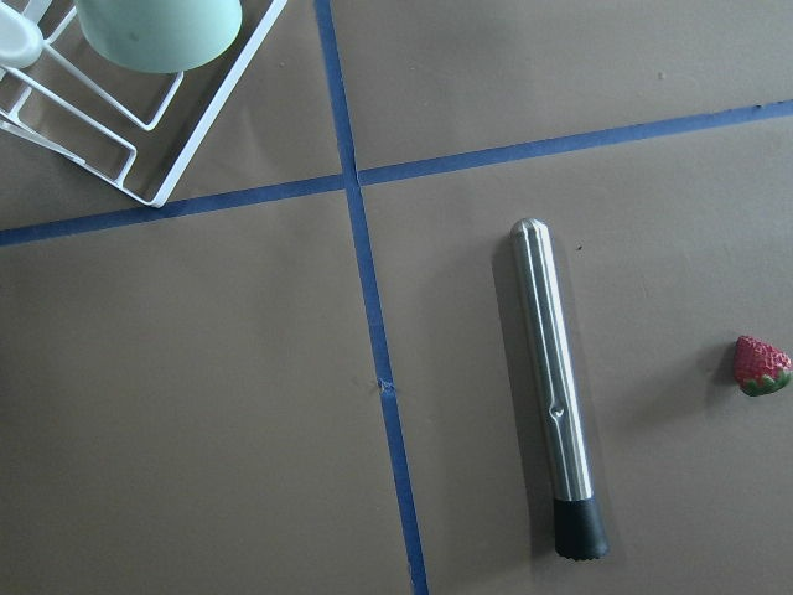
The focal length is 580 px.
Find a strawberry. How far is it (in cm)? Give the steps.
Location: (761, 366)
Opposite edges: (763, 342), (763, 393)
Apparent size = 393 − 342 = 51 px
True size ≈ 3.1 cm
Depth = focal length × true size / apparent size = 580 × 3.1 / 51 = 35.3 cm
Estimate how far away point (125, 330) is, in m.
0.36
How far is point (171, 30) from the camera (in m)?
0.26
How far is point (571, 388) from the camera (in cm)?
35.0
